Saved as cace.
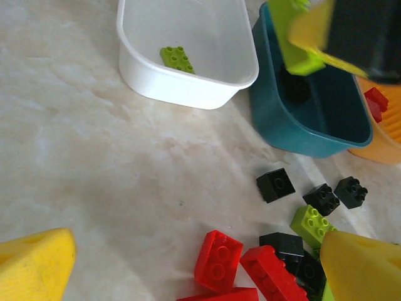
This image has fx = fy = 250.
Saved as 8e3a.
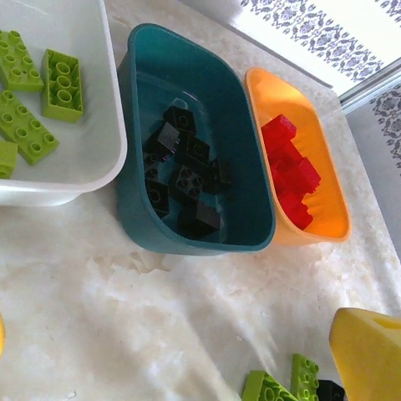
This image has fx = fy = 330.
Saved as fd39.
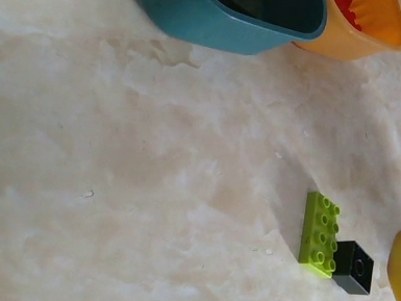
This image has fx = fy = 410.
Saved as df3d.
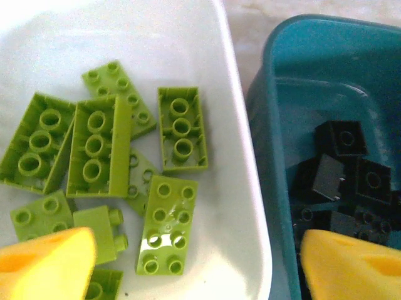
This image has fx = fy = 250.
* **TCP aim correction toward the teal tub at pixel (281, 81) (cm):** right by 7.9, up by 3.0
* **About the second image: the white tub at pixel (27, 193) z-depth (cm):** 21.4
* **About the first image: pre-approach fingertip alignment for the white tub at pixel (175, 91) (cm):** left by 2.5, up by 1.4
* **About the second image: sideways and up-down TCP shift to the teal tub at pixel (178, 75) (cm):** right by 1.4, up by 3.6
